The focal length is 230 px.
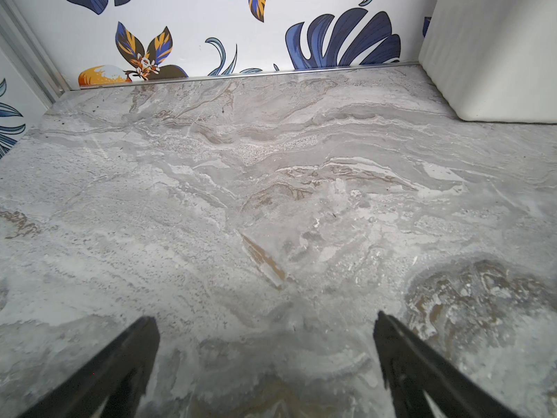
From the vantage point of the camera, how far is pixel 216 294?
16.1cm

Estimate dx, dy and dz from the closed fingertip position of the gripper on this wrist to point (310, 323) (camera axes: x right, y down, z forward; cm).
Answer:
(2.4, 2.1, 5.4)

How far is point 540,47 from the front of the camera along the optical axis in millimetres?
205

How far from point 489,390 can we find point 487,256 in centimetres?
8.2

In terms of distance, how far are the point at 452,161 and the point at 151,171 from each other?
0.30 metres

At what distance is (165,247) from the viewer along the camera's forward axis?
0.18 meters

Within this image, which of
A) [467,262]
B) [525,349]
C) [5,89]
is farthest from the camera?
[5,89]

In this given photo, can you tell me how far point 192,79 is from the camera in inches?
14.08

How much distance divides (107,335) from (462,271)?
0.785ft

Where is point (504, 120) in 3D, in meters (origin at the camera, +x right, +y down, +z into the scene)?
(0.247, -0.092, 0.264)

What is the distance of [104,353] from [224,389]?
0.288ft

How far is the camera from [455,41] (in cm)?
27.5

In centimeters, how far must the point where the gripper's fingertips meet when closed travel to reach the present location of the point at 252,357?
5.7

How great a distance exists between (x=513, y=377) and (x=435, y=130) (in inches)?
8.60

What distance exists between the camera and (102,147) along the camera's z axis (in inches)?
10.19

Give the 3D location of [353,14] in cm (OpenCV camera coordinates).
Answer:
(11.0, -27.0, 34.0)

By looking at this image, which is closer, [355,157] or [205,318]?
[205,318]

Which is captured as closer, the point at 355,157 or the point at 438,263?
the point at 438,263

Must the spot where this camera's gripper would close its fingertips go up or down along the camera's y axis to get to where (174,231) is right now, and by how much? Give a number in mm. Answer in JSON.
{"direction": "up", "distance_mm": 29}

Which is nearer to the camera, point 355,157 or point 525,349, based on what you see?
point 525,349

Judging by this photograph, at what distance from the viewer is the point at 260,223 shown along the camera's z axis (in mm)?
196

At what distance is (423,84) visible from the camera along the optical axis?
0.33m

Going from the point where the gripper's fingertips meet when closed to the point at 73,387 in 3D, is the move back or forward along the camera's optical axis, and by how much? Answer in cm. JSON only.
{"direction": "back", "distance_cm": 4.4}

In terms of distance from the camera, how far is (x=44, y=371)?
135mm

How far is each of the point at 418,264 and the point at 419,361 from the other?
0.397 feet

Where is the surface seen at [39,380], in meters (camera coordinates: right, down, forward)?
(-0.137, 0.092, 0.132)

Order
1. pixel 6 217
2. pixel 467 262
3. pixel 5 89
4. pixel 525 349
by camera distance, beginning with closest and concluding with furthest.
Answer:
pixel 525 349, pixel 467 262, pixel 6 217, pixel 5 89
